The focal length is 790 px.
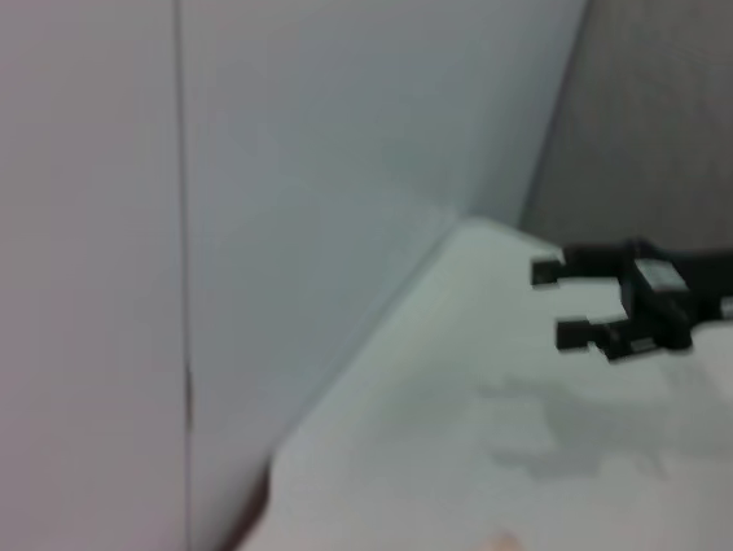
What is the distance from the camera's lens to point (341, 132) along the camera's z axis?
46.2cm

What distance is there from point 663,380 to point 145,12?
1.813 ft

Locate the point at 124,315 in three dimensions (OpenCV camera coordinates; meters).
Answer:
(-0.104, 0.017, 0.342)

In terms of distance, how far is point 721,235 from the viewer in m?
1.026

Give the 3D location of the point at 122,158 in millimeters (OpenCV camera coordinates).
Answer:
(-92, -44, 301)

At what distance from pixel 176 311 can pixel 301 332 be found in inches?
6.15

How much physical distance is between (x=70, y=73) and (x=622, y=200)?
0.912 meters

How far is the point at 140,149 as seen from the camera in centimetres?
30.8

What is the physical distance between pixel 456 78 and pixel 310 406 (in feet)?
0.907

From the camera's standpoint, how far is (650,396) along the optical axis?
667 mm

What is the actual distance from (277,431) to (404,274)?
200 mm

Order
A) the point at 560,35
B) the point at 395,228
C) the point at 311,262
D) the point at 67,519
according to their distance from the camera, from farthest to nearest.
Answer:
the point at 560,35
the point at 395,228
the point at 311,262
the point at 67,519

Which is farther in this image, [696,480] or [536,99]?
[536,99]

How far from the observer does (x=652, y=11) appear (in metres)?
0.916

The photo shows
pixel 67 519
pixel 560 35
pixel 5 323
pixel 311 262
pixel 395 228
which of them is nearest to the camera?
pixel 5 323

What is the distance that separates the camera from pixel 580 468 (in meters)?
0.596

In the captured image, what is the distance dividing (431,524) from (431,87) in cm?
30.8

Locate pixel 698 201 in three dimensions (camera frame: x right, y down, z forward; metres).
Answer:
(0.425, -0.095, 1.015)

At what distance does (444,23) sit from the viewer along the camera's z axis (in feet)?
1.786

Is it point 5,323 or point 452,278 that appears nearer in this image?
point 5,323

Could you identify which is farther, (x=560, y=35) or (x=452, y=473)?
(x=560, y=35)

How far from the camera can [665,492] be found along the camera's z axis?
589 mm

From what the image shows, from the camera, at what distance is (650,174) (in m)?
1.023
